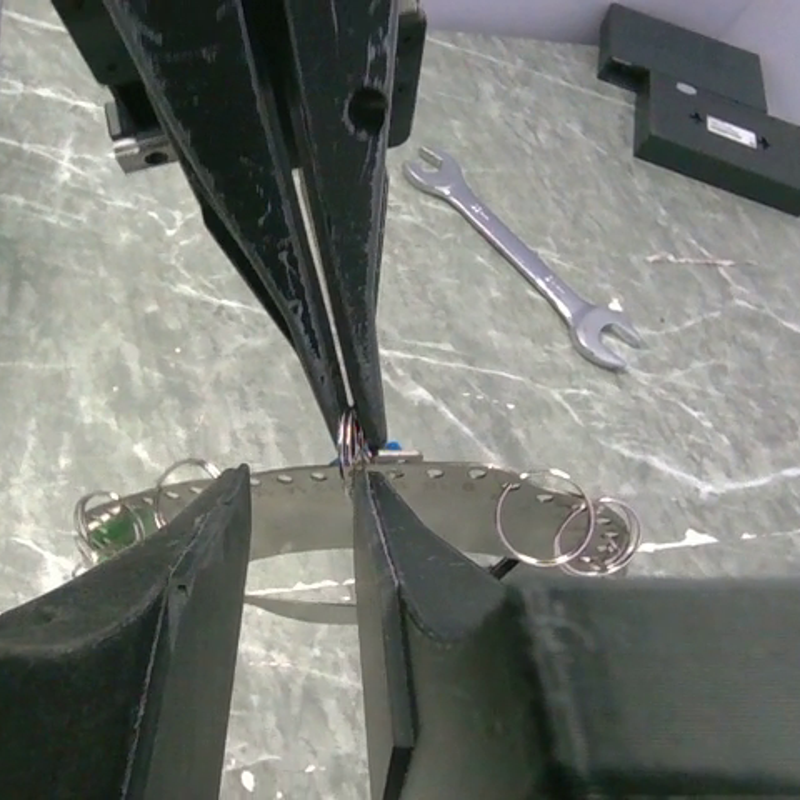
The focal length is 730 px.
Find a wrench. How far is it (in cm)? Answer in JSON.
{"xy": [590, 317], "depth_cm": 50.9}
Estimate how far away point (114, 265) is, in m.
0.456
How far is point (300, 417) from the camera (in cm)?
42.6
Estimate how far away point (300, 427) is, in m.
0.423
